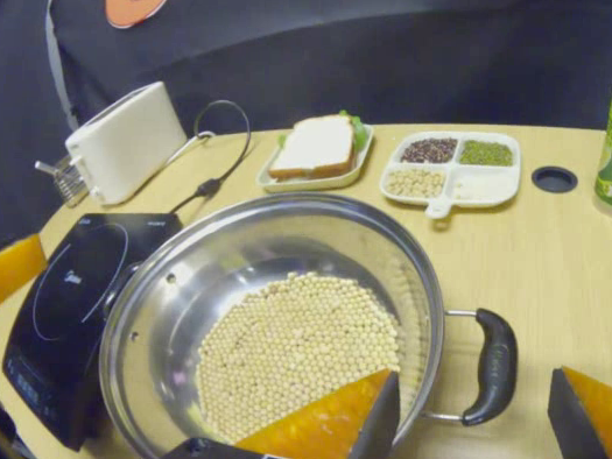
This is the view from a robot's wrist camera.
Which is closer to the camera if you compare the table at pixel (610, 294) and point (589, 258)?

The table at pixel (610, 294)

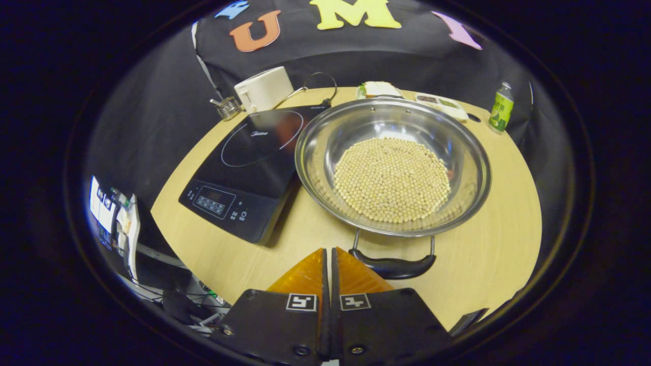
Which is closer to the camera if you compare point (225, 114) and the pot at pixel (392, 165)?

The pot at pixel (392, 165)

